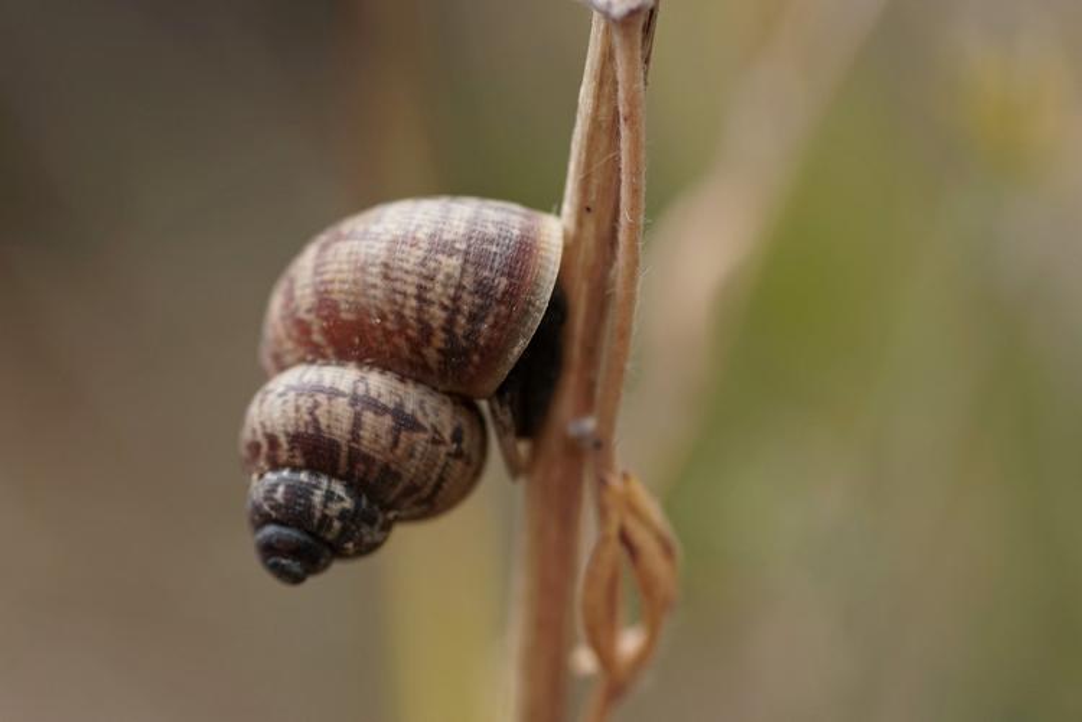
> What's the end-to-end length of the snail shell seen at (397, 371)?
1.4 centimetres.
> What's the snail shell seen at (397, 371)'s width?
0.9 centimetres.
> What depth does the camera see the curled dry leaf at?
5.7 centimetres.
